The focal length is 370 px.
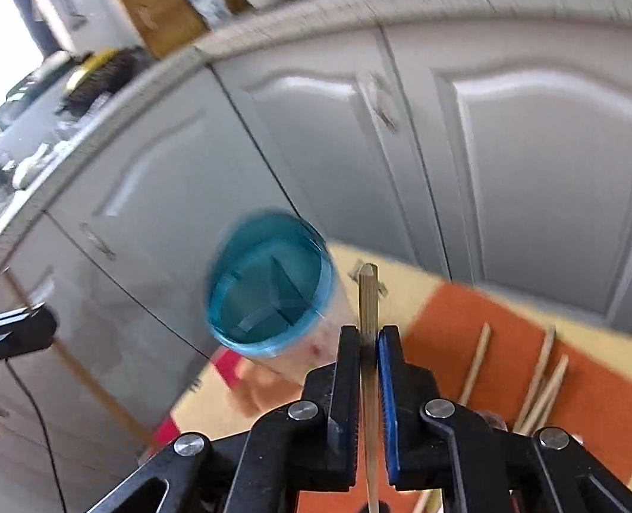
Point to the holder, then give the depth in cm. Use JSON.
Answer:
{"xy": [270, 292], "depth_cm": 35.0}

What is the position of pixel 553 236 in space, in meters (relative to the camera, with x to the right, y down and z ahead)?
(0.388, -0.030, 0.511)

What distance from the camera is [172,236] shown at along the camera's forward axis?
30.53 inches

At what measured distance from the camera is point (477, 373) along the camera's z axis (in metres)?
0.292

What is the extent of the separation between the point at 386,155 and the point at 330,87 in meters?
0.156

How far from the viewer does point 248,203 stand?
909 millimetres

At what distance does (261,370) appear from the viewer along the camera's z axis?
397 millimetres

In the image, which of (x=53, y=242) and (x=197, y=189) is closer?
(x=53, y=242)

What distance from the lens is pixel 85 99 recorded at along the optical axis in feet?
2.543

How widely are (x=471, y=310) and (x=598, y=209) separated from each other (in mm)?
289

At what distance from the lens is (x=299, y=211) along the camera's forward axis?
1027 millimetres

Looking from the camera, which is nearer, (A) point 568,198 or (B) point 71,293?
(A) point 568,198

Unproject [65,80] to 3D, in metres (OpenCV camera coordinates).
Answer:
(-0.831, -0.546, 0.878)

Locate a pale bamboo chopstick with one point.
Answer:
(368, 298)

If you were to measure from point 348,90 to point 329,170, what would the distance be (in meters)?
0.240

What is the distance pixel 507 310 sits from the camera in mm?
317

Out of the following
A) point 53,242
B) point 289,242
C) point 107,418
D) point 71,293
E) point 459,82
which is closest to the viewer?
point 289,242

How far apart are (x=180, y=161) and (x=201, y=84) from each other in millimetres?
175

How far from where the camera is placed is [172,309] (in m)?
0.820
